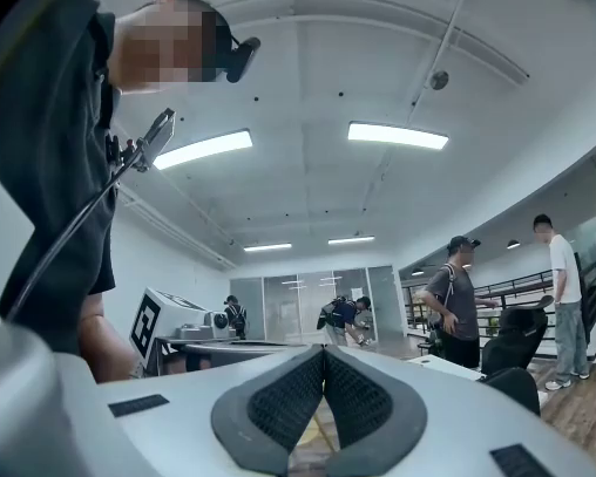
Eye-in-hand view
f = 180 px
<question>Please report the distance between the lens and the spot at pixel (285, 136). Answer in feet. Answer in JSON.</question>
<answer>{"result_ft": 8.5}</answer>
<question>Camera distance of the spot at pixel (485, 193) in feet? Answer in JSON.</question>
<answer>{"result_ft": 6.2}</answer>
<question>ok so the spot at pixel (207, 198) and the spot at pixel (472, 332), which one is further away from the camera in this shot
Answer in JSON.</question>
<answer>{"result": "spot at pixel (207, 198)"}</answer>
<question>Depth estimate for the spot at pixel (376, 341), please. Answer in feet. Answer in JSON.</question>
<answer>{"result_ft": 14.3}</answer>
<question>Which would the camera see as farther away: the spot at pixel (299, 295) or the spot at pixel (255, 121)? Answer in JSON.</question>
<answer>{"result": "spot at pixel (299, 295)"}</answer>
